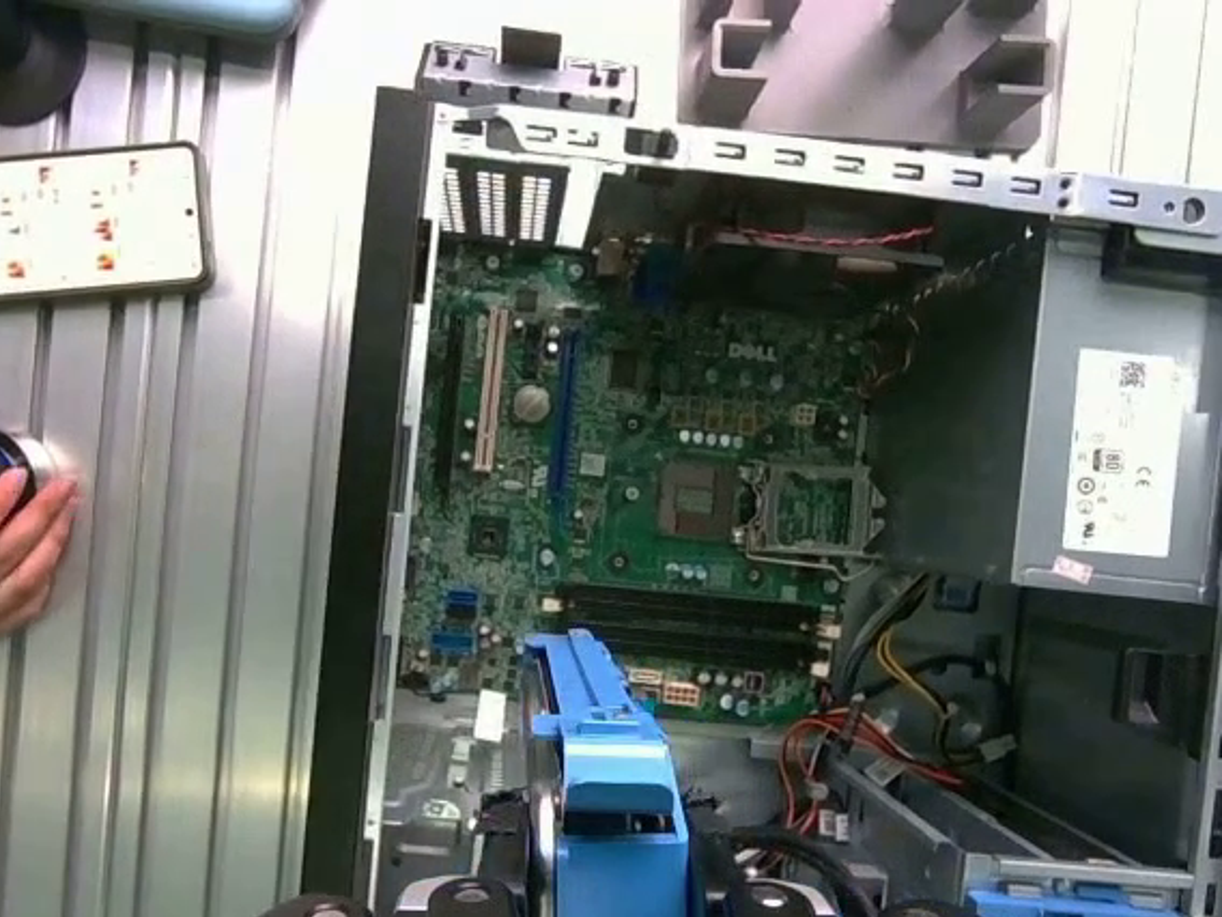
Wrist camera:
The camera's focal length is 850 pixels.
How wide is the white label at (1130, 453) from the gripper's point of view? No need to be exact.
4 cm.
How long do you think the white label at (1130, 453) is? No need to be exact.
8 cm.
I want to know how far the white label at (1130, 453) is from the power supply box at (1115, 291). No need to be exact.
6 cm.
